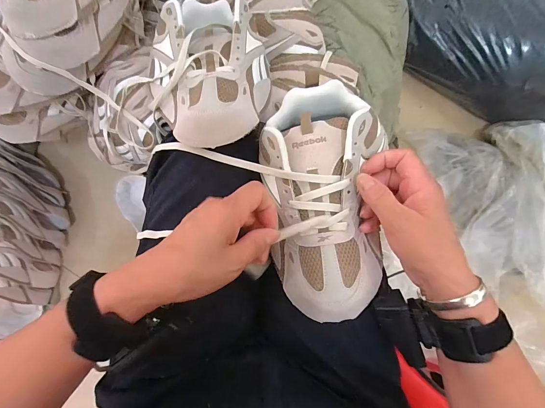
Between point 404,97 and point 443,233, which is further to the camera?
point 404,97

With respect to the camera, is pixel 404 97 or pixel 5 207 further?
pixel 404 97

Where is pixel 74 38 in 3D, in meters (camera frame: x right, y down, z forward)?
(-0.255, -0.213, 0.363)

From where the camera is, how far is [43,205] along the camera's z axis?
626mm

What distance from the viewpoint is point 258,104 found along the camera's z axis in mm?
352

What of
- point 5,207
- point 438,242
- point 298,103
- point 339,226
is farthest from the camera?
point 5,207

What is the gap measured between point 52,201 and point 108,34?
17.24 inches

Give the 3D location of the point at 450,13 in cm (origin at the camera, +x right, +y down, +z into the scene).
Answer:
(36.9, -39.8, 64.3)

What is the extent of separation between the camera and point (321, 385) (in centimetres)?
30.0

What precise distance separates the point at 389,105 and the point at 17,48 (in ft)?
1.988

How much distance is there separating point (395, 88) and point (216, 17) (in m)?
0.355

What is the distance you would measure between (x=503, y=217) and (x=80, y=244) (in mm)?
956

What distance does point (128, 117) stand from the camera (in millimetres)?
396

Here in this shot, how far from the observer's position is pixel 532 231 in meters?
0.642

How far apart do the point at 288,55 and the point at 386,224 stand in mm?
298

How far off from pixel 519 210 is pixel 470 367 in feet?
1.807

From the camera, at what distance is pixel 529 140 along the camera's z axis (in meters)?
0.661

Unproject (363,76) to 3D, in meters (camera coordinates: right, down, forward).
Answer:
(0.160, -0.225, 0.536)

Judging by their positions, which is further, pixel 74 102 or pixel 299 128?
pixel 74 102

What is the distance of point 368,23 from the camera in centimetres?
53.2

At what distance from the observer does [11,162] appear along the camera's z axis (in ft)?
1.963

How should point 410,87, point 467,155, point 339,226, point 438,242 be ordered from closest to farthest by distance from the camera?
point 438,242, point 339,226, point 467,155, point 410,87

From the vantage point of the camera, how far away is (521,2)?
619 mm
